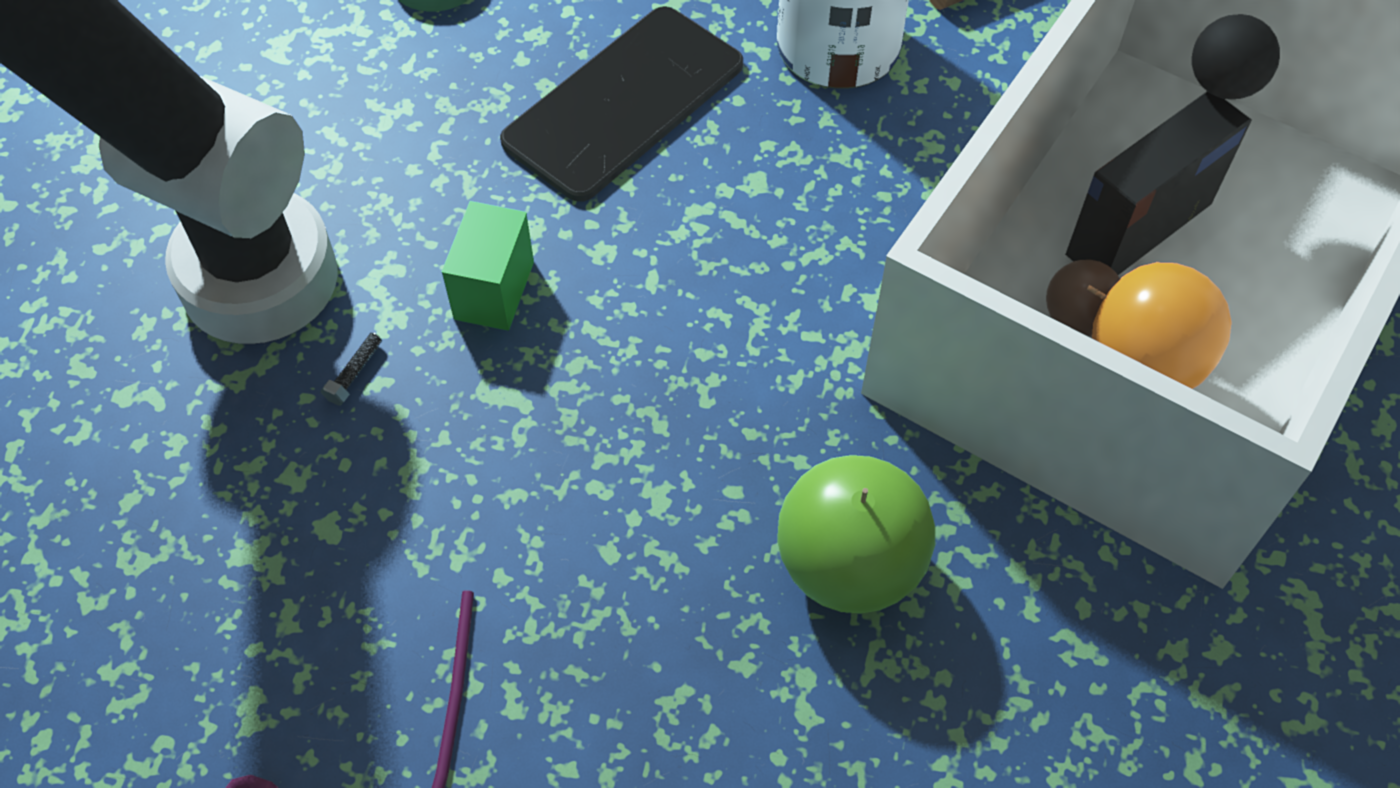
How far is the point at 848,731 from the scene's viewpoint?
0.680 metres

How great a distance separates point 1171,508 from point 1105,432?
2.05 inches

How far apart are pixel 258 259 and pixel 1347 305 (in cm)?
56.3

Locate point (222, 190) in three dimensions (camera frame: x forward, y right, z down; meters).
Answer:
(0.679, -0.217, -0.093)

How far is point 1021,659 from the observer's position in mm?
698

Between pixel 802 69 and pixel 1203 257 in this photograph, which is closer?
pixel 1203 257

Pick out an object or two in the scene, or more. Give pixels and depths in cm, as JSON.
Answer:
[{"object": "bolt", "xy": [351, 370], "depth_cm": 76.7}, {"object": "box", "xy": [1158, 183], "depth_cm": 74.8}]

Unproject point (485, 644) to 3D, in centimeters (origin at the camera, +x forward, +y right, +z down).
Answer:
(70.1, -10.1, 11.8)

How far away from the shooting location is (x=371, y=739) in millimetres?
677

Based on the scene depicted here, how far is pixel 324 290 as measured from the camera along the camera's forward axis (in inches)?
30.99

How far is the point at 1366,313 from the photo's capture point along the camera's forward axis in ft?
2.145

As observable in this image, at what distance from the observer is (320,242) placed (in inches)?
30.66

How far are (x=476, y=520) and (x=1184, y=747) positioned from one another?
0.348 metres

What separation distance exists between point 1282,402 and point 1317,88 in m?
0.192

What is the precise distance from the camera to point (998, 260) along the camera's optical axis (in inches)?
31.97

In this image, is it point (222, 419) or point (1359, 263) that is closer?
point (222, 419)

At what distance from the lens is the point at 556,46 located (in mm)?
896

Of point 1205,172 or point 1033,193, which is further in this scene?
point 1033,193
